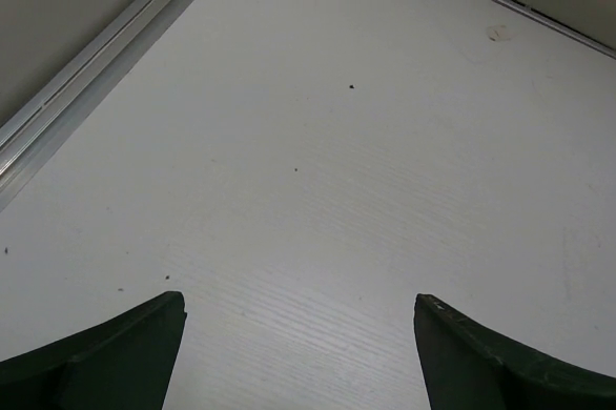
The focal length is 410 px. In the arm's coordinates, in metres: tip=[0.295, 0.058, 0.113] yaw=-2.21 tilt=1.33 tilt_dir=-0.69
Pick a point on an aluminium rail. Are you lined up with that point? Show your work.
Aluminium rail: at (67, 89)
Going straight down, the gripper lands at: (261, 359)
Gap right in the picture ~ -0.152 m
Gap up in the picture ~ 0.186 m
Picture right, in the arm's axes = (cos(yaw), sin(yaw)) = (cos(-2.21), sin(-2.21)) = (-0.597, -0.803)
Picture up, in the arm's axes = (-sin(yaw), cos(yaw)) = (0.803, -0.597)
Move = gap right * picture right + gap up * picture up = -0.152 * (-0.597, -0.803) + 0.186 * (0.803, -0.597) = (0.240, 0.011) m
Target = tip + move = (0.295, 0.058) + (0.240, 0.011) = (0.535, 0.069) m
Distance to move = sqrt(0.240**2 + 0.011**2) = 0.240 m
Lined up (within 0.02 m)? 0.240 >= 0.02, so no
